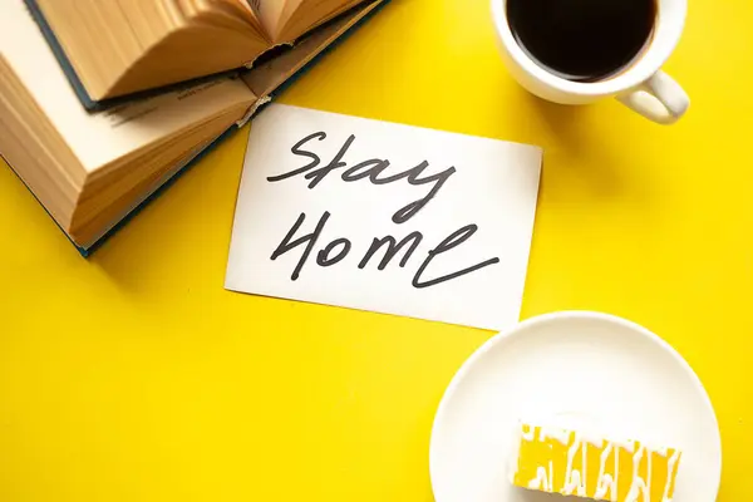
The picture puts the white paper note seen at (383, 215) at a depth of 63.8 cm.
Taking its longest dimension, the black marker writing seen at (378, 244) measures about 11.3 cm.
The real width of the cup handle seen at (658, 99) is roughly 3.4 cm.
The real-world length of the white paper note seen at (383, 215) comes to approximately 14.9 cm.
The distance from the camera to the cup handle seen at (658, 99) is 59.1 cm.
